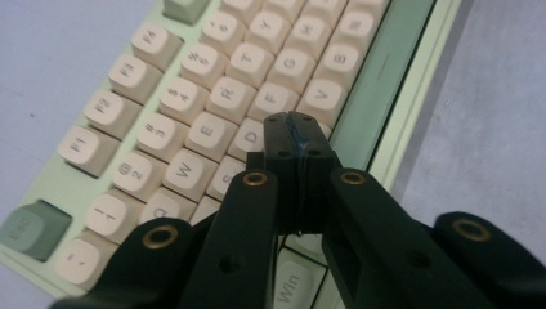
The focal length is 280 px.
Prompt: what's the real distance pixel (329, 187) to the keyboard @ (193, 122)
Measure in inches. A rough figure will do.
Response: Approximately 3in

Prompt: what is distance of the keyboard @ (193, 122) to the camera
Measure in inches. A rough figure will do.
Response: Approximately 5in

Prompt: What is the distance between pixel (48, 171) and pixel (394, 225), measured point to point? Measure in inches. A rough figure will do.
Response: Approximately 6in

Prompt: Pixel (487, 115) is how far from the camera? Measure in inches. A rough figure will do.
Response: Approximately 5in

